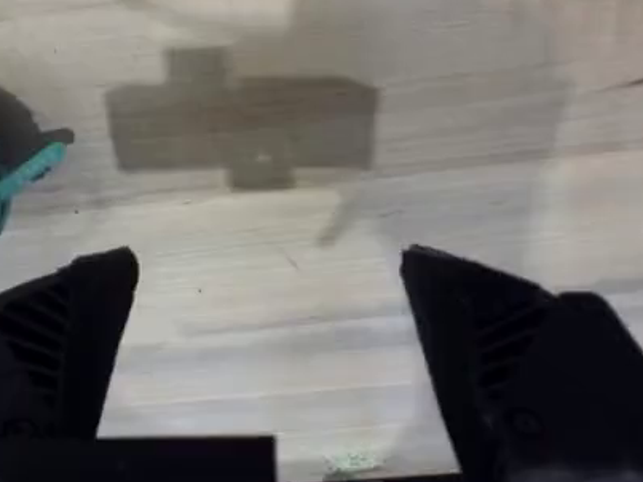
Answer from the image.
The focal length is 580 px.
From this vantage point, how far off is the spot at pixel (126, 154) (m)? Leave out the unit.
0.251
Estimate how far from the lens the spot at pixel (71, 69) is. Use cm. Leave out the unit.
22.6
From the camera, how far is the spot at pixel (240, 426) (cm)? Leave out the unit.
37.4
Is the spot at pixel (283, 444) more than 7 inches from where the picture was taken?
Yes
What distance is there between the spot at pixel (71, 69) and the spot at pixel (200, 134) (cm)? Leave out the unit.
5.9
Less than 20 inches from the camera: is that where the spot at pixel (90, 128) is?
Yes
